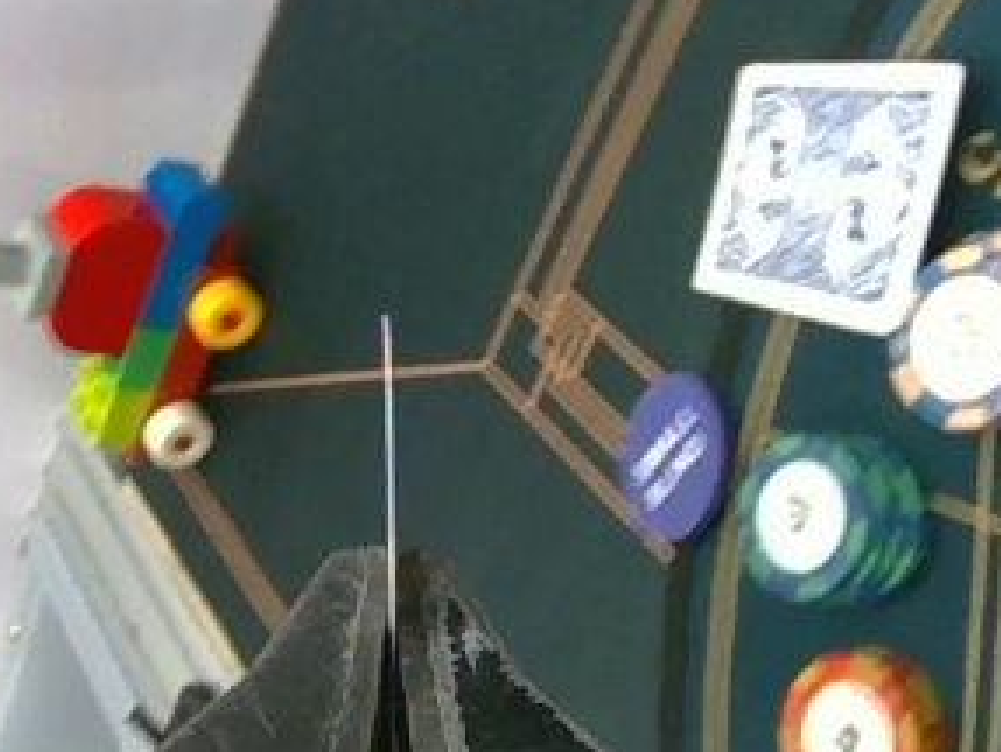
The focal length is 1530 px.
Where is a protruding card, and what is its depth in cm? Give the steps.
Pixel: (841, 131)
Opposite edges: (801, 316), (856, 63)
Size in the image = sqrt((856 - 801)**2 + (316 - 63)**2) = 259 px
Real size ~ 6.5 cm
Depth = focal length * real size / size in the image = 1530 * 6.5 / 259 = 38.4 cm
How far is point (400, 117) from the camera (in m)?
0.56
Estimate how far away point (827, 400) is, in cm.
39.0
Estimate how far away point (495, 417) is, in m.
0.51
